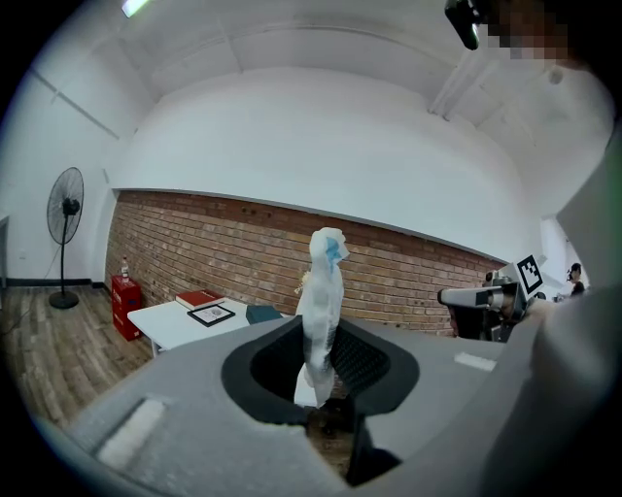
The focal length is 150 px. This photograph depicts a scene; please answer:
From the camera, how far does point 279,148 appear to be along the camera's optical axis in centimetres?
85.6

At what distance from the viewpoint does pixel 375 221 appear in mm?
816

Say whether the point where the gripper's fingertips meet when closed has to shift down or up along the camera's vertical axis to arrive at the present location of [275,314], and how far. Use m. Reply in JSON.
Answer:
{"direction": "down", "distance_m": 0.303}

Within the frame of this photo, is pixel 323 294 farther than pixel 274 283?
No

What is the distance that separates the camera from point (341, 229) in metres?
0.947

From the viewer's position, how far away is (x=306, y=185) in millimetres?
828

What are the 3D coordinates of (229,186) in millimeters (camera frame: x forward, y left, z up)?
(836, 536, 384)

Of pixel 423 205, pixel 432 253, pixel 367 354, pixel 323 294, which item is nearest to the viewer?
pixel 367 354

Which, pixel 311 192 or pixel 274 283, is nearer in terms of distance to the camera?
pixel 311 192

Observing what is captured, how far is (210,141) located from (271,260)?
1.086 m

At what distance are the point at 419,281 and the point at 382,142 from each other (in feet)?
3.371

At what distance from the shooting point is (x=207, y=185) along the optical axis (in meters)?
0.841

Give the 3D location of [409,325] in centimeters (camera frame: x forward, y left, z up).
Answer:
(87.6, -70.2, -58.0)

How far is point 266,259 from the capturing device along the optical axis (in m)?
0.931

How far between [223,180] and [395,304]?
4.723 ft

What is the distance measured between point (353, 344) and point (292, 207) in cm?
85.9

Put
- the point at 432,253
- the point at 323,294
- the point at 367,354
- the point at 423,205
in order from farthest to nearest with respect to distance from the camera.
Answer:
the point at 432,253
the point at 423,205
the point at 323,294
the point at 367,354

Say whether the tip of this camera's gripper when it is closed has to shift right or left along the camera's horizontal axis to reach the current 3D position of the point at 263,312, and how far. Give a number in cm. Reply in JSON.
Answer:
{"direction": "left", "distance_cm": 26.5}

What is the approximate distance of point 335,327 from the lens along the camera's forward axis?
0.275 ft

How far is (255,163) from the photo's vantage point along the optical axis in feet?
2.783

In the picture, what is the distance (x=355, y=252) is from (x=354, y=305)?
0.344 m

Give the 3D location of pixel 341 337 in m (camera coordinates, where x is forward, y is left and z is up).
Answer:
(0.080, -0.017, -0.055)

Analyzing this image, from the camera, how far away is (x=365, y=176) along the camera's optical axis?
0.829 metres

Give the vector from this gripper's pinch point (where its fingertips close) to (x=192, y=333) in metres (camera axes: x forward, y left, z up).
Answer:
(0.325, 0.486, -0.296)

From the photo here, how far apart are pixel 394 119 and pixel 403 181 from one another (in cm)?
59.7

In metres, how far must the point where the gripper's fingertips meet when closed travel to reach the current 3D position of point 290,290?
0.848

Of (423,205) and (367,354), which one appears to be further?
(423,205)
